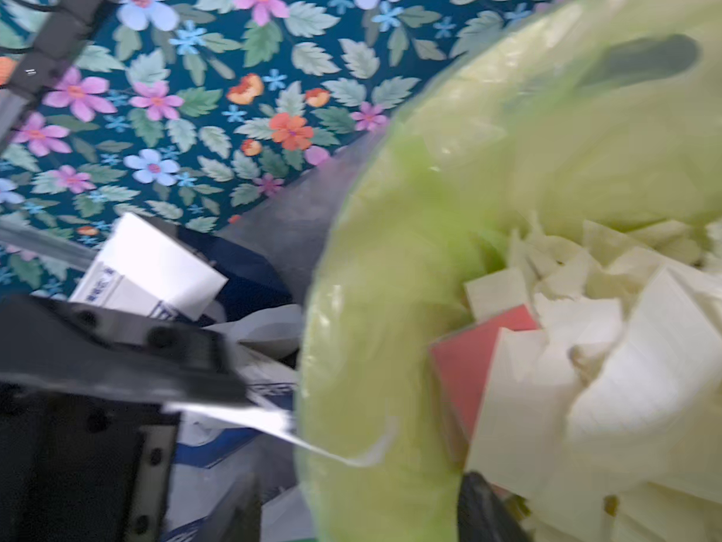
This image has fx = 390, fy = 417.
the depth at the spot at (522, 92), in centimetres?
It's about 19.6 centimetres away.
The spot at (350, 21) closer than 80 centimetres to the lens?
yes
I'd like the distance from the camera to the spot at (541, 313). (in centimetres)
Its depth is about 27.5 centimetres.
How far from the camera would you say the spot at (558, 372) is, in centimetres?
26.0 centimetres or so.
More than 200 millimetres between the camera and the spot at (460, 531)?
no
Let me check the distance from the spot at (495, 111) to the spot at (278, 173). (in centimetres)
Around 62.2 centimetres, point to point.
